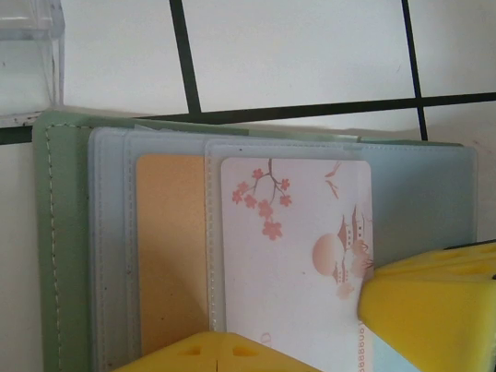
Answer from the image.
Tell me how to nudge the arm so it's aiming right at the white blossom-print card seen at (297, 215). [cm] right by 2.3cm, up by 2.5cm
